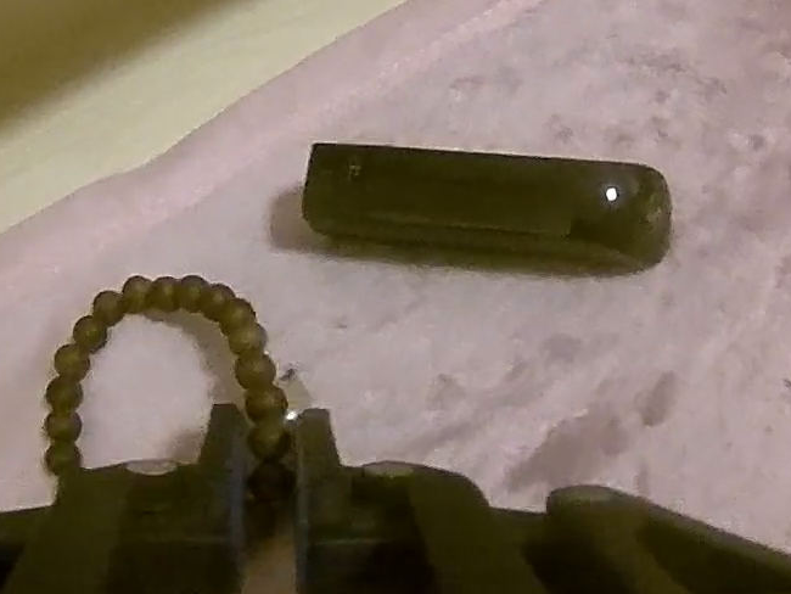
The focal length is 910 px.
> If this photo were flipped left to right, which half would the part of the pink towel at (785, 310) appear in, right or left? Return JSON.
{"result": "left"}
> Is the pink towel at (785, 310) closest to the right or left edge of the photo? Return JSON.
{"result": "right"}
